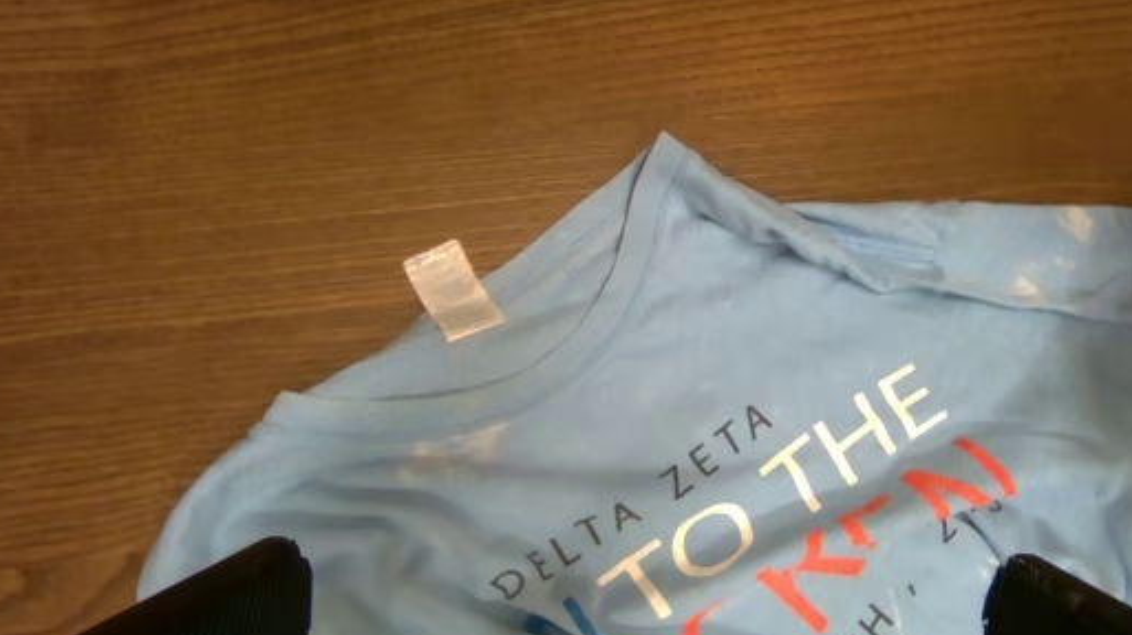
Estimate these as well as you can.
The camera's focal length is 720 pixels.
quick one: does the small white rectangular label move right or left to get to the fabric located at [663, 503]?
Right.
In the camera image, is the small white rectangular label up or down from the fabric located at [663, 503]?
Up.
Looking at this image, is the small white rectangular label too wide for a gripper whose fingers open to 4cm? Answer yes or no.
No.
